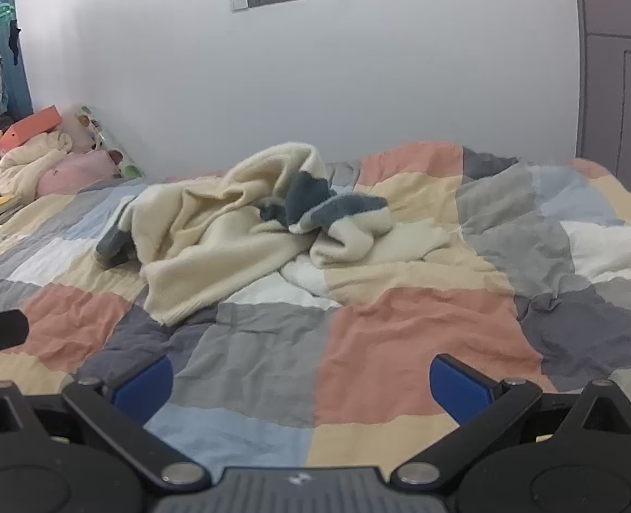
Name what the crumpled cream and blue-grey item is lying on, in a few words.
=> a patchwork-patterned bed cover
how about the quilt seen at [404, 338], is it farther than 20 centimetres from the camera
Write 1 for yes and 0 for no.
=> 1
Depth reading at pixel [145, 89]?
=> 186 centimetres
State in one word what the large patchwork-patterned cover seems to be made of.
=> fabric
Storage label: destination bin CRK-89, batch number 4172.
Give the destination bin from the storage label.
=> CRK-89
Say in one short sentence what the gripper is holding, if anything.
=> The gripper isn't holding anything.
